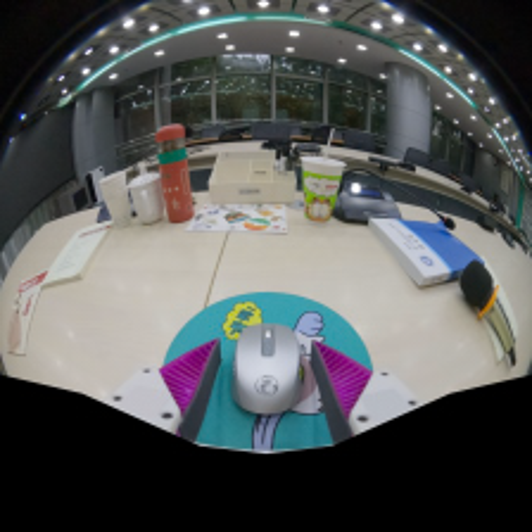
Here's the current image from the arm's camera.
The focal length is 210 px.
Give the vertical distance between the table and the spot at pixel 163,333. Approximately 0.0in
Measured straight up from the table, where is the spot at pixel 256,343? Approximately 1.3in
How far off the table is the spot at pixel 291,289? Approximately 0.0in
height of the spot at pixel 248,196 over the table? Approximately 0.7in
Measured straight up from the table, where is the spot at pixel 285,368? Approximately 1.3in
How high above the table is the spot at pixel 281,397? Approximately 1.2in
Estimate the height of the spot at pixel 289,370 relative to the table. Approximately 1.3in
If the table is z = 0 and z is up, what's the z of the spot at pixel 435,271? Approximately 1.1in
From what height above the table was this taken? Approximately 8.0in
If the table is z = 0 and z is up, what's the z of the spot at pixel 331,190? Approximately 3.2in
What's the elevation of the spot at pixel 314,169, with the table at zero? Approximately 4.7in
